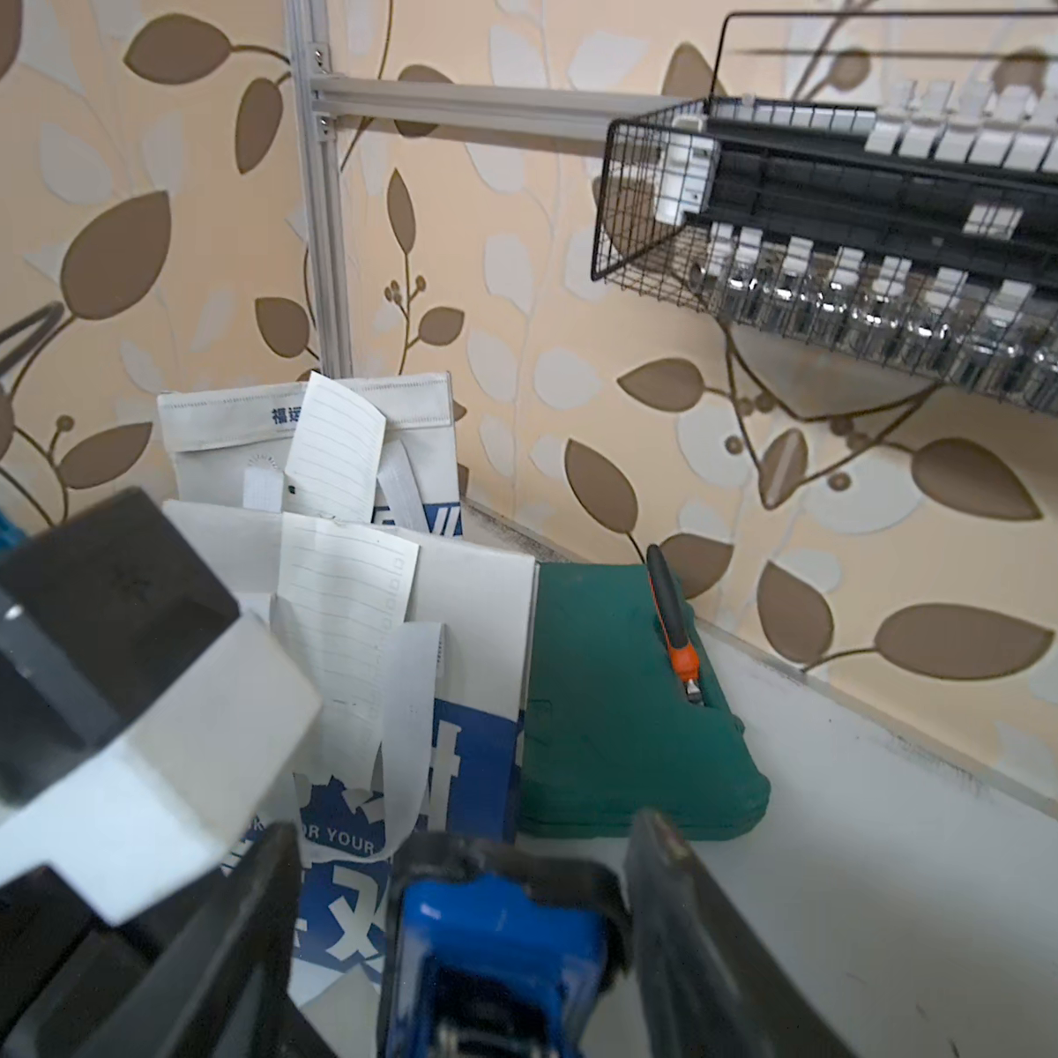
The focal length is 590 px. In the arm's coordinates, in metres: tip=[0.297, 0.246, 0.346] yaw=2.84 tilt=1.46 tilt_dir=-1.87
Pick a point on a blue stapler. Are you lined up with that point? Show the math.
Blue stapler: pixel (493, 953)
Spot straight below the gripper: (453, 891)
Gap right in the picture ≈ 0.007 m
Gap up in the picture ≈ -0.005 m
Picture right, in the arm's axes = (cos(yaw), sin(yaw)) = (cos(2.84), sin(2.84)) = (-0.955, 0.297)
Picture up, in the arm's axes = (-sin(yaw), cos(yaw)) = (-0.297, -0.955)
Move = gap right · picture right + gap up · picture up = 0.007 · (-0.955, 0.297) + (-0.005) · (-0.297, -0.955) = (-0.005, 0.007) m
New position = tip + move = (0.297, 0.246) + (-0.005, 0.007) = (0.292, 0.253) m
Length of the move = √((-0.005)² + 0.007²) = 0.009 m
Lined up (within 0.02 m)? 0.009 < 0.02, so yes
